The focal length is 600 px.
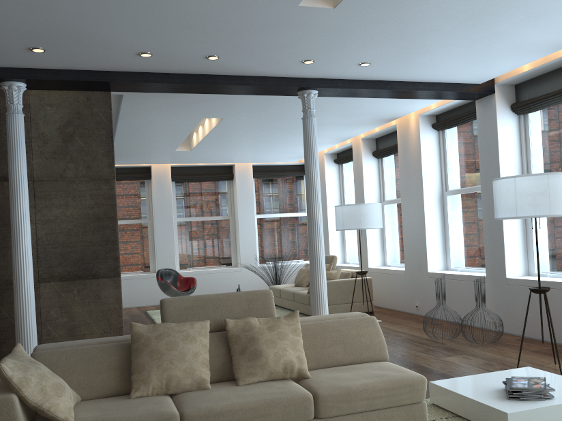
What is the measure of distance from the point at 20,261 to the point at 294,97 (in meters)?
3.59

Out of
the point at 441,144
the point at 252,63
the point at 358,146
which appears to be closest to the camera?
the point at 252,63

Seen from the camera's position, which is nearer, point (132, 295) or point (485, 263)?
point (485, 263)

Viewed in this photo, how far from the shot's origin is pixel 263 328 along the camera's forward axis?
158 inches

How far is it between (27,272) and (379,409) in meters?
3.65

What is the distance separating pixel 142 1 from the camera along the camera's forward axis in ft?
14.0

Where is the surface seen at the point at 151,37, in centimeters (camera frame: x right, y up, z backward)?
(-105, 141, -502)

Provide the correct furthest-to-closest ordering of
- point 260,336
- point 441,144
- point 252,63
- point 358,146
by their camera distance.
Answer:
point 358,146 > point 441,144 > point 252,63 > point 260,336

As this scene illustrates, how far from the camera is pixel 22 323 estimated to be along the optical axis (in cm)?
566

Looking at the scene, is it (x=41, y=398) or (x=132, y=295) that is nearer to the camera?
(x=41, y=398)

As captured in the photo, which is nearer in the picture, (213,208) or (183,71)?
(183,71)

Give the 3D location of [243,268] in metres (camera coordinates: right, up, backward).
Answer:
(-0.84, -1.29, -13.55)

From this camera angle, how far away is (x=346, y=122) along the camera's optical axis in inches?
364

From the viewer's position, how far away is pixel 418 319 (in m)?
8.66

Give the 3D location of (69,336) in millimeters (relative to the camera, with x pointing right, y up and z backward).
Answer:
(-2103, -1259, -6058)

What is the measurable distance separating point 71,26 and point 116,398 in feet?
9.19

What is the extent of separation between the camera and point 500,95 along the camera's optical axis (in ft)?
23.7

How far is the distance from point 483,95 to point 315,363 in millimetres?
4604

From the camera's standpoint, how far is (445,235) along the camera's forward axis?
8.94 metres

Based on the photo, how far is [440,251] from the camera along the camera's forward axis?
889 centimetres

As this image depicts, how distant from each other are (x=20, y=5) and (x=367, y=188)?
7.46 metres

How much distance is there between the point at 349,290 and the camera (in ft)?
30.9

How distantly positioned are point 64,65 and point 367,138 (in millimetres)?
6310
